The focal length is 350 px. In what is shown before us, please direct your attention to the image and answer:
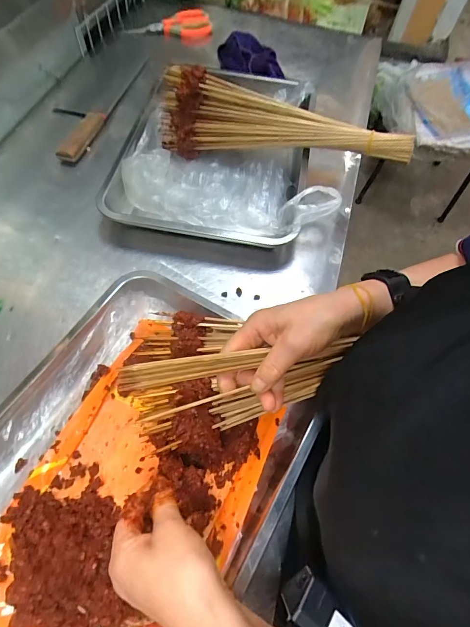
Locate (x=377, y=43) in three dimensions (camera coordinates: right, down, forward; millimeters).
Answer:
(333, -629, 826)

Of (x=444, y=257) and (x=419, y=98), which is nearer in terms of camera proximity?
(x=444, y=257)

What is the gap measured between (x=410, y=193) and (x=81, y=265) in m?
1.41

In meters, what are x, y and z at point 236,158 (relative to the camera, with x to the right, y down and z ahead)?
(0.002, -0.262, 0.599)

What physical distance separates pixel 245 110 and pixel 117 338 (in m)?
0.40

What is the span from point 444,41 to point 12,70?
2131 mm

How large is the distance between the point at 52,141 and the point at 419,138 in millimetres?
1042

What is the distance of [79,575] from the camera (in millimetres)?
302

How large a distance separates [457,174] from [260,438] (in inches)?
59.73

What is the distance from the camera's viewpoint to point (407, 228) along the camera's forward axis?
139.8cm

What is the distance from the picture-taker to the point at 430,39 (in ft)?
5.84

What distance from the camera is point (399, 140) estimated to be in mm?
496

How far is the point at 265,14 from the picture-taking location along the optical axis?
85.2 centimetres

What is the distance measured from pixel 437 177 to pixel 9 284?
1.57 m

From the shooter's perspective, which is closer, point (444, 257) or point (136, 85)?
point (444, 257)

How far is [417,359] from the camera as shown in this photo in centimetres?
23.0

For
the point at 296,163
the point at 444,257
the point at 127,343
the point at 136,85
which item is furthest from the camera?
the point at 136,85

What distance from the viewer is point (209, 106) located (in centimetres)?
55.7

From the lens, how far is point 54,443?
0.37 meters

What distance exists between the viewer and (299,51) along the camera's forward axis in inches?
29.70

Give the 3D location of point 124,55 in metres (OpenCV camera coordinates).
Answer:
(-0.245, -0.571, 0.785)

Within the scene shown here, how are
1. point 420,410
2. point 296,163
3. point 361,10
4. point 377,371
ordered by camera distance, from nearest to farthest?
point 420,410, point 377,371, point 296,163, point 361,10

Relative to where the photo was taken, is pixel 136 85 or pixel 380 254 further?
pixel 380 254
